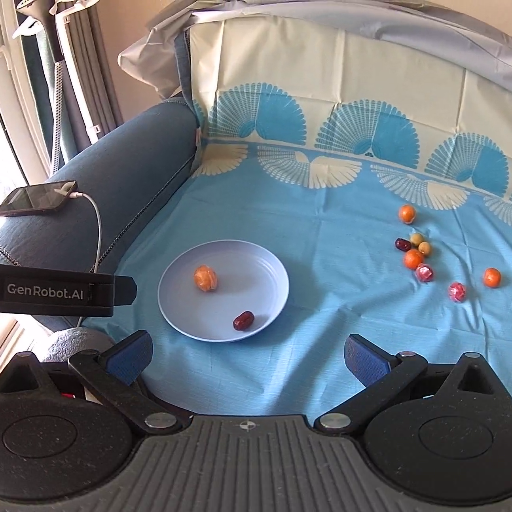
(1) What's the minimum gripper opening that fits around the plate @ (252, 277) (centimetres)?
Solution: 19.7 cm
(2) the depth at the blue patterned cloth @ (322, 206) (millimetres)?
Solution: 598 mm
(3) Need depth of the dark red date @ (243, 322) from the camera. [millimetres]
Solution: 398 mm
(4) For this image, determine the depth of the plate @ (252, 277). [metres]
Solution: 0.472 m
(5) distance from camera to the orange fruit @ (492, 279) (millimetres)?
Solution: 403 mm
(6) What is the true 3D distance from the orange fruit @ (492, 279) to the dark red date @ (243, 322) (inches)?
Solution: 17.7 in
